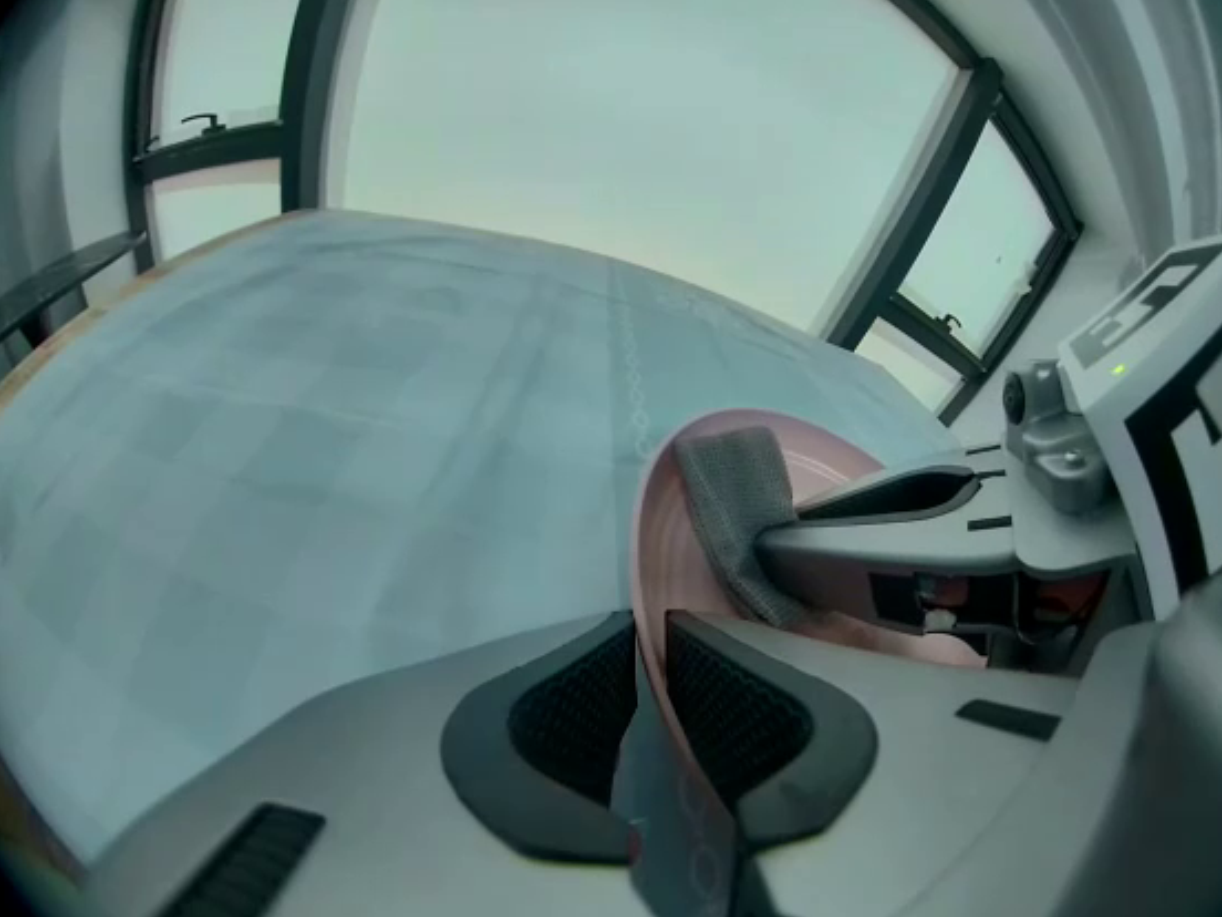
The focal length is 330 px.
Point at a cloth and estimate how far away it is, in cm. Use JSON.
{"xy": [738, 510], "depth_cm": 15.3}
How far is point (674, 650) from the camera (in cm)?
9.6
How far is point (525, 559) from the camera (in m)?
0.126
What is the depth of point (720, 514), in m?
0.156
